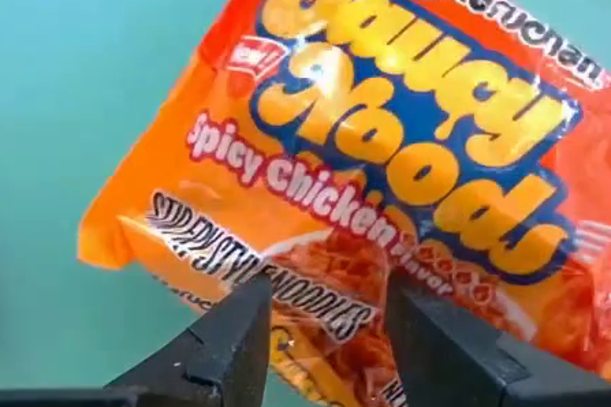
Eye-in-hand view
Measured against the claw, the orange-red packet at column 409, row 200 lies right.
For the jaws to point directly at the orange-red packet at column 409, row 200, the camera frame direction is up.
